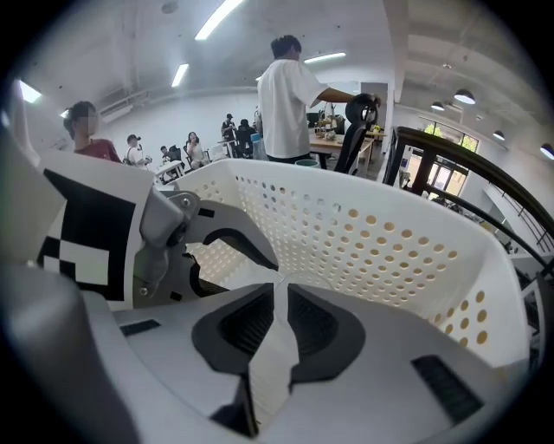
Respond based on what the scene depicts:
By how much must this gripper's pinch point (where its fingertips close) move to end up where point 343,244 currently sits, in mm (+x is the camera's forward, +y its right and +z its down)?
(29, 77, -26)

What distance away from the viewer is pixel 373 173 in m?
2.307

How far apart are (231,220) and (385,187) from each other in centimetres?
13.0

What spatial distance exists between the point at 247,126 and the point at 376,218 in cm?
390.3

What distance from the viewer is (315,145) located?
1.274 meters

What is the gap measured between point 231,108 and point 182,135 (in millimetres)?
2292

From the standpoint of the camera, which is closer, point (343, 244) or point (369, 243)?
point (369, 243)

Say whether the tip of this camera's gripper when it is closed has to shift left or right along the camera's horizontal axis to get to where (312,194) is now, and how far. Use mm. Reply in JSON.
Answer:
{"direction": "right", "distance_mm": 39}

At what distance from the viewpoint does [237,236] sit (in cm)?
12.5

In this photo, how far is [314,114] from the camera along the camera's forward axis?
371.9cm

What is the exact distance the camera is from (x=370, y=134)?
7.881 feet

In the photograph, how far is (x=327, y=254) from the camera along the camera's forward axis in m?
0.162

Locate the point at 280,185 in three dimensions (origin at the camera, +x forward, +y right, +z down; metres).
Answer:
(0.150, 0.001, -0.042)

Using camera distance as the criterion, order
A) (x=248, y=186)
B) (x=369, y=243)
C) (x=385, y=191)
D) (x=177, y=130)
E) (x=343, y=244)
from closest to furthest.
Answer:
(x=385, y=191), (x=369, y=243), (x=343, y=244), (x=248, y=186), (x=177, y=130)

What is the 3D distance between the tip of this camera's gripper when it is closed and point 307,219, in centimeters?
8.1

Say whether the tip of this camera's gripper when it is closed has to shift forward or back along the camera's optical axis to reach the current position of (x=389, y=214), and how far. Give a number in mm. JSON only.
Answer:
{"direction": "back", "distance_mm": 19}

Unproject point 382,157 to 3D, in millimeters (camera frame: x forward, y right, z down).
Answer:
(3064, 3002, -1861)

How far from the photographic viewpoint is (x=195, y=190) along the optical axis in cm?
17.9

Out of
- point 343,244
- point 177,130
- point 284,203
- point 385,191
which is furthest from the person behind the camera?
point 177,130

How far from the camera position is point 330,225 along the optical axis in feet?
0.440

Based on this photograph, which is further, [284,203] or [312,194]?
[284,203]

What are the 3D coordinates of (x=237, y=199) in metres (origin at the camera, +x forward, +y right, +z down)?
(0.234, -0.078, -0.038)

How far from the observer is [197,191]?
182 mm

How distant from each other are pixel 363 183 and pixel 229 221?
0.118 m

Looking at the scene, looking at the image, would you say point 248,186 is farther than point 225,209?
Yes

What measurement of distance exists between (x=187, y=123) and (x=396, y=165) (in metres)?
5.896
